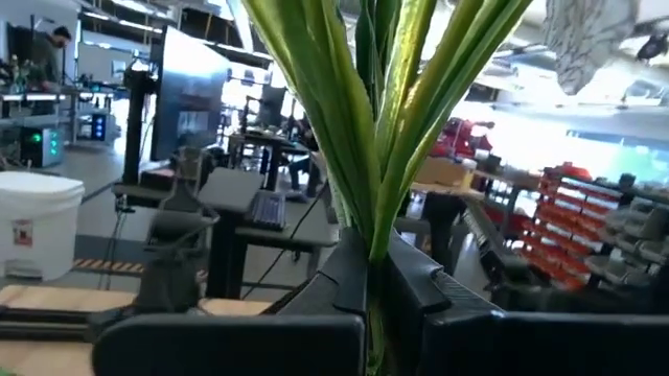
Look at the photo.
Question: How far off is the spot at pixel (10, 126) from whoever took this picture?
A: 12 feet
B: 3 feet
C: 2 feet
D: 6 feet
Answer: A

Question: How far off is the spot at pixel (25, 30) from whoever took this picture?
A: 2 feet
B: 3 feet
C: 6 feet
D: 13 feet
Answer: D

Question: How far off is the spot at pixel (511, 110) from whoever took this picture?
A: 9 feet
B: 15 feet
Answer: B

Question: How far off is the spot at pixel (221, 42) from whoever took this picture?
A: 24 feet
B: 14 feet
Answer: B

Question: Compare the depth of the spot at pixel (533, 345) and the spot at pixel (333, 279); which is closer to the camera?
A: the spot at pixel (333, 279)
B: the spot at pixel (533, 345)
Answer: B

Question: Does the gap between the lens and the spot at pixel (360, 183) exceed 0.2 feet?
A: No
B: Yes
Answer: B

